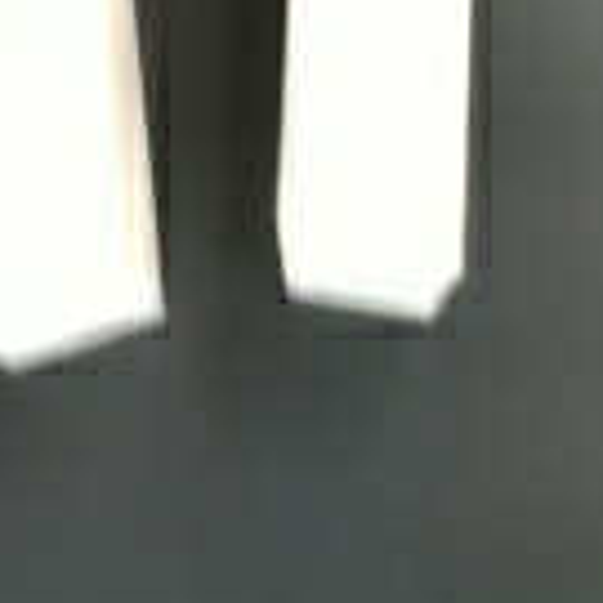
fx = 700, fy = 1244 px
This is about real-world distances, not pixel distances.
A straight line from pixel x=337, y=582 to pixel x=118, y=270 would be 6 cm long.
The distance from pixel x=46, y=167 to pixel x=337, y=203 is 5 cm.
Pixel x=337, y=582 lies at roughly 14 cm from the camera.
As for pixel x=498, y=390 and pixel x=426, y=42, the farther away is pixel x=498, y=390.
